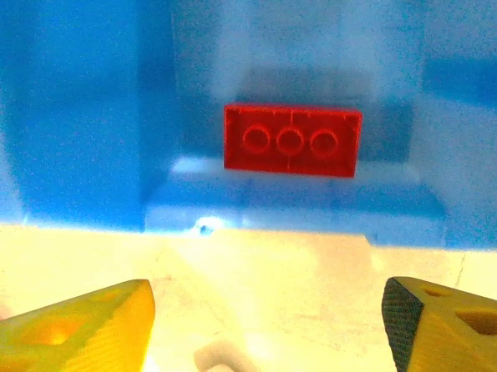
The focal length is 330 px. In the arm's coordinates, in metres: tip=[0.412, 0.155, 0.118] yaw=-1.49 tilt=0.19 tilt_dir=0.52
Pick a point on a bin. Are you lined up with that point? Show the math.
Bin: pixel (84, 97)
Spot straight below the gripper: (276, 224)
Error right in the image ≈ -0.063 m
Error up in the image ≈ 0.054 m
Image right, in the arm's axes = (cos(yaw), sin(yaw)) = (cos(-1.49), sin(-1.49)) = (0.081, -0.997)
Image up, in the arm's axes = (-sin(yaw), cos(yaw)) = (0.997, 0.081)
Move = error right × image right + error up × image up = -0.063 × (0.081, -0.997) + 0.054 × (0.997, 0.081) = (0.049, 0.067) m
New position = tip + move = (0.412, 0.155) + (0.049, 0.067) = (0.461, 0.222) m
Length of the move = √(0.049² + 0.067²) = 0.083 m
Lined up (within 0.02 m)? 0.083 ≥ 0.02, so no
